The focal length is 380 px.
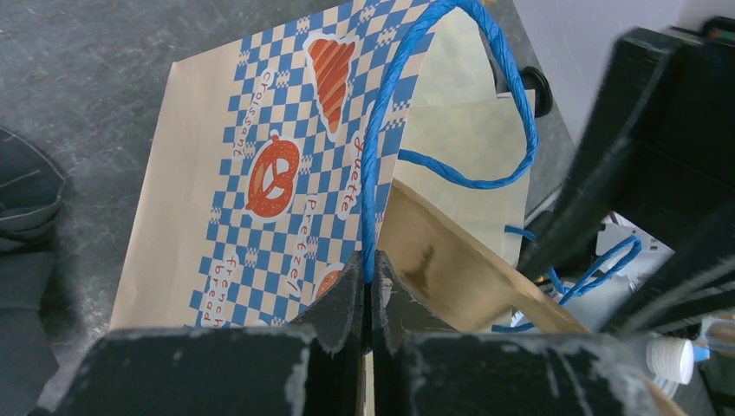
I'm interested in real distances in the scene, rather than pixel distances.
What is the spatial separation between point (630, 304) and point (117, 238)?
41.5cm

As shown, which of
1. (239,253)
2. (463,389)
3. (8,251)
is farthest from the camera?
(8,251)

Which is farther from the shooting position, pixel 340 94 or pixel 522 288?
pixel 340 94

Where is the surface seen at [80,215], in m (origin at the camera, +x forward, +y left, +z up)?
(0.352, 0.278, -0.006)

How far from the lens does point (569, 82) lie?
751mm

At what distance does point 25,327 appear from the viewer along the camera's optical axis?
26.1 centimetres

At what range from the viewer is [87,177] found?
14.06 inches

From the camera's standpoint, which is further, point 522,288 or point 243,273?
point 243,273

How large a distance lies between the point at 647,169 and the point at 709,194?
25mm

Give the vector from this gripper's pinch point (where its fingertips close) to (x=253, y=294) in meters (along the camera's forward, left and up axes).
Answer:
(0.034, 0.057, -0.023)

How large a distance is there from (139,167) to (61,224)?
84mm

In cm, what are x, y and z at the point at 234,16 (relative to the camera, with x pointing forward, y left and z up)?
(44.2, 16.5, 22.8)

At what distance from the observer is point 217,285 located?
0.20 meters

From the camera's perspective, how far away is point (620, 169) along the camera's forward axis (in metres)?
0.17

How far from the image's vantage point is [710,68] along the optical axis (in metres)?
0.13

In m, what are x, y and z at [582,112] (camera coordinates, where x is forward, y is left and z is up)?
(0.762, -0.429, 0.199)

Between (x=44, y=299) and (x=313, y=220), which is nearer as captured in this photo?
(x=313, y=220)

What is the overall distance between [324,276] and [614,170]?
135 mm

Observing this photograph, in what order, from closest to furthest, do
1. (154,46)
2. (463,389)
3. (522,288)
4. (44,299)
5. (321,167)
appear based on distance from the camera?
(463,389)
(522,288)
(321,167)
(44,299)
(154,46)

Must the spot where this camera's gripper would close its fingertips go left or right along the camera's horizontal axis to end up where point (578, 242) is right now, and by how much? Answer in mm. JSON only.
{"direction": "right", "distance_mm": 106}

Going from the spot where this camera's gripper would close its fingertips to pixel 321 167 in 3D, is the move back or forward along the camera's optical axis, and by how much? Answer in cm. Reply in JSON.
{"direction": "forward", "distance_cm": 2.4}

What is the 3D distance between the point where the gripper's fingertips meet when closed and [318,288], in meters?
0.03

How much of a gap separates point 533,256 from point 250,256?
0.452 ft

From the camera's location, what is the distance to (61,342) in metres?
0.34

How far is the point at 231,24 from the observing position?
439 millimetres

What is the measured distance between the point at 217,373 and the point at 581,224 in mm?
185

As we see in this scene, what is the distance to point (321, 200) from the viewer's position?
168mm
